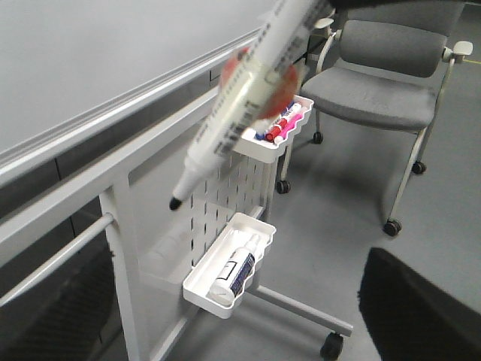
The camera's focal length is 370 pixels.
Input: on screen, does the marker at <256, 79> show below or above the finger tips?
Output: above
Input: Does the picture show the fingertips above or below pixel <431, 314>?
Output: above
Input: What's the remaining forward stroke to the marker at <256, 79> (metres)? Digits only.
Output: 0.032
